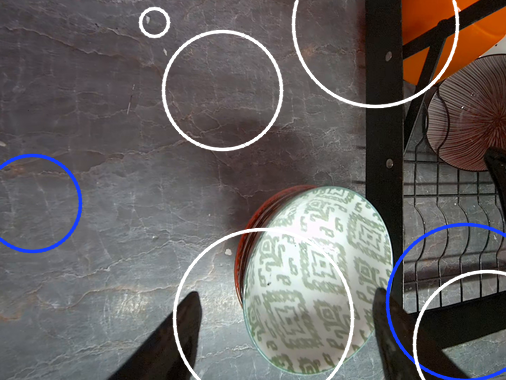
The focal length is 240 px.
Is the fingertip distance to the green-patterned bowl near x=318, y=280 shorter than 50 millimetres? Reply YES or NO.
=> NO.
